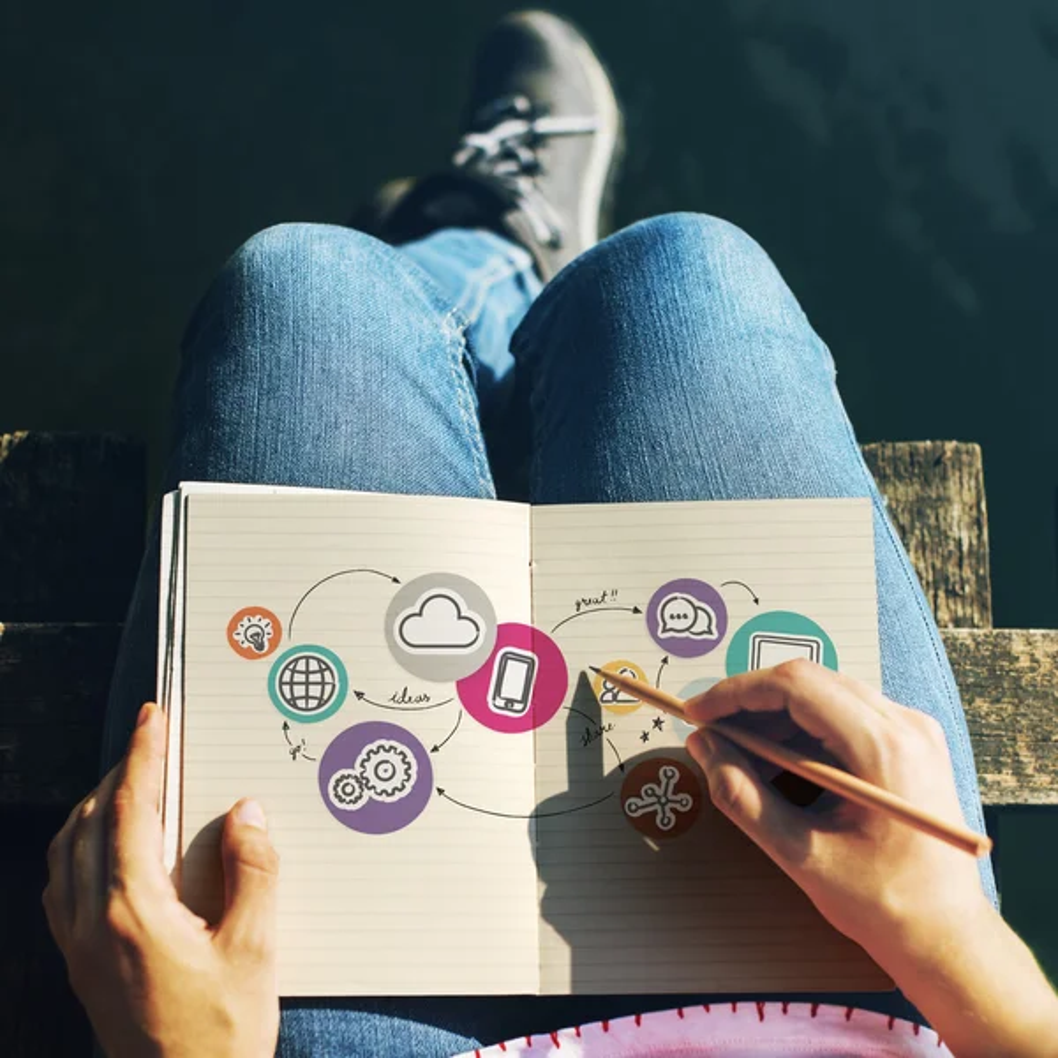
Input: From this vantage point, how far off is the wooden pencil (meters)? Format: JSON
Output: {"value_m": 0.653}
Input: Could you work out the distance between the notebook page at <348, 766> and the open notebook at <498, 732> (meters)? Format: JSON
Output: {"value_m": 0.064}
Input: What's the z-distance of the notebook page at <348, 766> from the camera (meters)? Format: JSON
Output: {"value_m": 0.709}
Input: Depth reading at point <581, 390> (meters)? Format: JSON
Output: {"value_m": 0.807}
